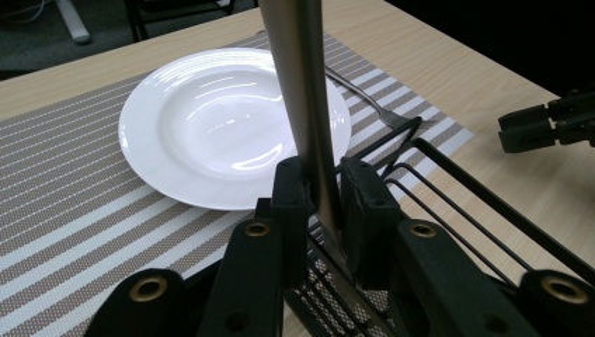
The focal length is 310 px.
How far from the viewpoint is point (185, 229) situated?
9.76 inches

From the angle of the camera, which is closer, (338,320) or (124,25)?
(338,320)

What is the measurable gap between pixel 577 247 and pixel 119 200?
0.41 meters

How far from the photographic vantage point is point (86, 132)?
0.30 metres

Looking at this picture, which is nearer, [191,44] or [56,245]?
[56,245]

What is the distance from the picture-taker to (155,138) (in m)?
0.27

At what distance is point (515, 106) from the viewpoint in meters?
0.40

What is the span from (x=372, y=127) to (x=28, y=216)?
0.33 meters

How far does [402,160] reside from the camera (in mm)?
317

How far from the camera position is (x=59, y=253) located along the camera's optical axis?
0.23m

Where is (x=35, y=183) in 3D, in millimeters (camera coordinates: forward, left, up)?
(260, 226, -12)

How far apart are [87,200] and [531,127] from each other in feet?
1.31

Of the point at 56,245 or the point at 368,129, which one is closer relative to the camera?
the point at 56,245

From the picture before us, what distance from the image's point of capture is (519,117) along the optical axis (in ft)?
1.01

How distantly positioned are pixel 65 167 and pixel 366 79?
34.4cm

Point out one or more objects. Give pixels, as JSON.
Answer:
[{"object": "knife", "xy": [302, 98]}]

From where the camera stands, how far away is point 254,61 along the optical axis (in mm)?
344

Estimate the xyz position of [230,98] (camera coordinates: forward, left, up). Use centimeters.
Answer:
(33.6, 7.4, 7.7)
